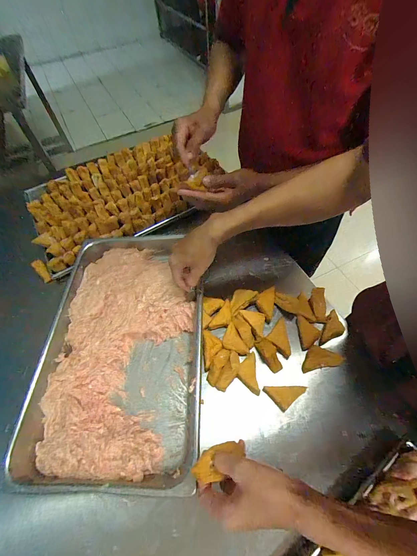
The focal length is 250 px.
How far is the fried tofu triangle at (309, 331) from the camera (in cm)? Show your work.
Endpoints: (299, 315), (306, 350)
Physical size ≈ 7.9 cm
Apparent size = √((306 - 299)² + (350 - 315)²) = 36 px
Distance = focal length × physical size / apparent size = 250 × 7.9 / 36 = 54.9 cm
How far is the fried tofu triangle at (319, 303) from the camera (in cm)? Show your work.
Endpoints: (315, 287), (320, 322)
Physical size ≈ 7.9 cm
Apparent size = √((320 - 315)² + (322 - 287)²) = 35 px
Distance = focal length × physical size / apparent size = 250 × 7.9 / 35 = 56.4 cm
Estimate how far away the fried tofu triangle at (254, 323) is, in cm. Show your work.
Endpoints: (243, 309), (262, 337)
Physical size ≈ 7.3 cm
Apparent size = √((262 - 243)² + (337 - 309)²) = 34 px
Distance = focal length × physical size / apparent size = 250 × 7.3 / 34 = 53.7 cm
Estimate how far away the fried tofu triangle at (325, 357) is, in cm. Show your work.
Endpoints: (301, 368), (343, 359)
Physical size ≈ 8.8 cm
Apparent size = √((343 - 301)² + (368 - 359)²) = 43 px
Distance = focal length × physical size / apparent size = 250 × 8.8 / 43 = 51.2 cm
